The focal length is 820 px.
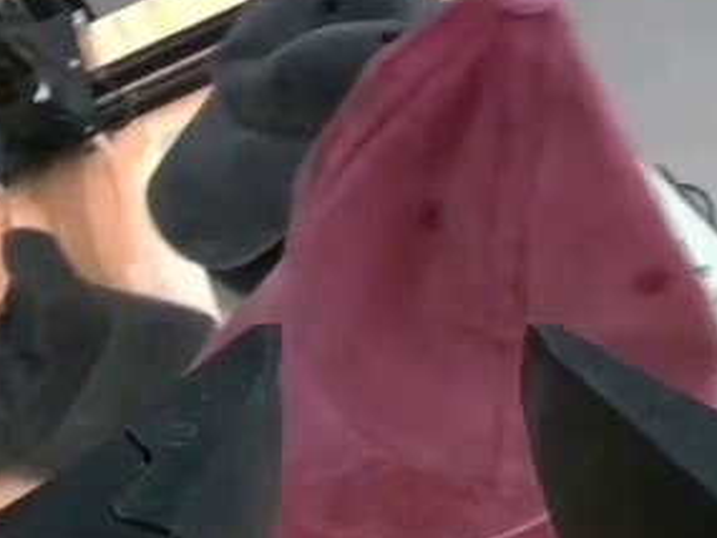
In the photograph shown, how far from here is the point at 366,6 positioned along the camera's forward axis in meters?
0.342

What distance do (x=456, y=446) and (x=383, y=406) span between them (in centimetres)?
2.4

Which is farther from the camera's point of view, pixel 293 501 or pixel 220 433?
pixel 293 501

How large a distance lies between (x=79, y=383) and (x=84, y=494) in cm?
52.1

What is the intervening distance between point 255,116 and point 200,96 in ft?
1.367

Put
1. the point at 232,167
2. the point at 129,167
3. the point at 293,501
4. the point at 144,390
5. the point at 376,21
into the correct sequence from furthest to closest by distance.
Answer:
the point at 129,167, the point at 144,390, the point at 232,167, the point at 376,21, the point at 293,501

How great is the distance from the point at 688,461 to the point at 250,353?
48 millimetres

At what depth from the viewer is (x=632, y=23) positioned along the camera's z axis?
1.885 metres

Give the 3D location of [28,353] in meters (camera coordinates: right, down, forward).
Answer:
(-0.233, 0.059, 0.572)

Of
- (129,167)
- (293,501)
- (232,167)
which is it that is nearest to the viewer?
(293,501)

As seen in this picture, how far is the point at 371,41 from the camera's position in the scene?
1.026 ft

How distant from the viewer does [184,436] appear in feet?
0.239

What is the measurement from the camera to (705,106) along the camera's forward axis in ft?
5.562

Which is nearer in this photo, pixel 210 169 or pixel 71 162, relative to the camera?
pixel 210 169

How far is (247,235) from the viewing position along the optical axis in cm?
38.8

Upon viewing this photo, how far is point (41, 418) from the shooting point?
0.548 m

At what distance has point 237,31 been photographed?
0.398 meters

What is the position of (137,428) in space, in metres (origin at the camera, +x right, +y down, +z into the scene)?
(-0.020, 0.014, 0.075)

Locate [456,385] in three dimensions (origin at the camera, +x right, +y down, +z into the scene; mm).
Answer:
(27, 32, 231)

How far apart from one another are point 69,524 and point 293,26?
0.335m

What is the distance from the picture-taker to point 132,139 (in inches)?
29.56
